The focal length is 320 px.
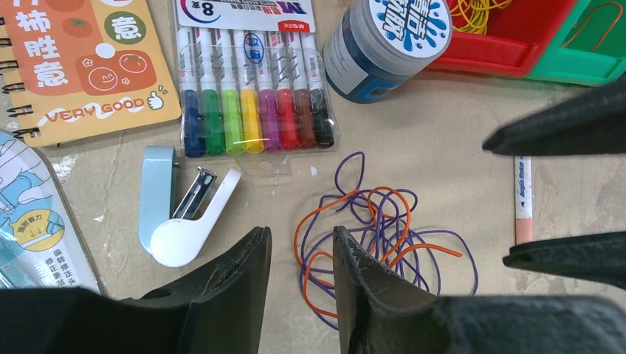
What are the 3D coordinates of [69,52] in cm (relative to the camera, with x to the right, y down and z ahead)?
(-14.1, -7.2, 17.8)

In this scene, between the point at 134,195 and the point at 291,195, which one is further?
the point at 291,195

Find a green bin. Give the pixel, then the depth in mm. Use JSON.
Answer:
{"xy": [583, 59], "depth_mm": 288}

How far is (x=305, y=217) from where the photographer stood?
216mm

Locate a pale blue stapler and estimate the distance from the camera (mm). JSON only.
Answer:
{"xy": [173, 214], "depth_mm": 178}

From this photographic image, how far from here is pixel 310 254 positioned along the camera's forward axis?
0.220 metres

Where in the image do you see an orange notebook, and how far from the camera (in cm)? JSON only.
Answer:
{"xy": [81, 59], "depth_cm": 17.9}

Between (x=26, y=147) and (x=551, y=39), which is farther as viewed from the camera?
(x=551, y=39)

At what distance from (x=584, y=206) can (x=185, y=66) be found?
15.55 inches

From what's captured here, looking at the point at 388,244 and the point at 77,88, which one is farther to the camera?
the point at 388,244

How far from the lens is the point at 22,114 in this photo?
16.6 cm

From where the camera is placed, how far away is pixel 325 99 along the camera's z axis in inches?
8.85

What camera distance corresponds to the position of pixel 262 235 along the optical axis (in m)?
0.127

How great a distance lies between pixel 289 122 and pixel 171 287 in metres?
0.151

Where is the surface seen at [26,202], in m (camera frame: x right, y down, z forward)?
(-0.157, 0.012, 0.169)

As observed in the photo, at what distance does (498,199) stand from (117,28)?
1.055 ft

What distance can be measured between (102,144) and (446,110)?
26.4 centimetres

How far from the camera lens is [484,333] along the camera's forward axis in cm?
3.0

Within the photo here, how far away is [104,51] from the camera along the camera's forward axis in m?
0.184

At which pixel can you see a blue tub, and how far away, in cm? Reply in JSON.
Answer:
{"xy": [384, 44], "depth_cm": 18.2}

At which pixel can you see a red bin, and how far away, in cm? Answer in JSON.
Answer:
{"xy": [509, 44], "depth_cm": 25.6}

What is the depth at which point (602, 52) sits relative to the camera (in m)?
0.318
